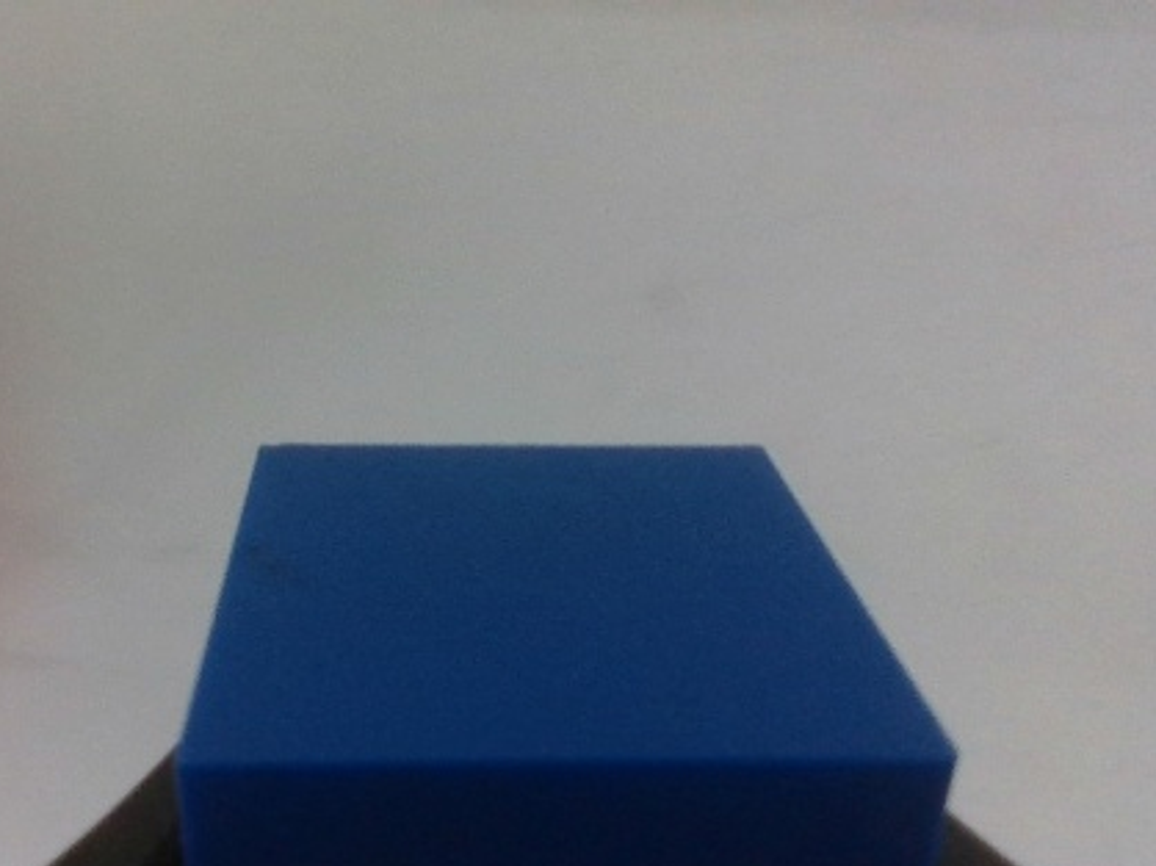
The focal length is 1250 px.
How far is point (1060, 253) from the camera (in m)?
0.274
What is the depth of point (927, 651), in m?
0.279
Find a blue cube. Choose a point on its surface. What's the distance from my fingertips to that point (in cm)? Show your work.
Where the fingertips would meet: at (512, 841), depth ~ 11.9 cm
Blue cube: at (568, 756), depth ~ 8.3 cm
Forward = object depth - fingertip depth = 8.3 - 11.9 = -3.6 cm
Right of the fingertips ~ 0.2 cm
Down from the fingertips ~ -1.5 cm
Distance = sqrt(forward**2 + right**2 + down**2) = sqrt((-3.6)**2 + 0.2**2 + (-1.5)**2) = 3.9 cm
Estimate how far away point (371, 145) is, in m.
0.268
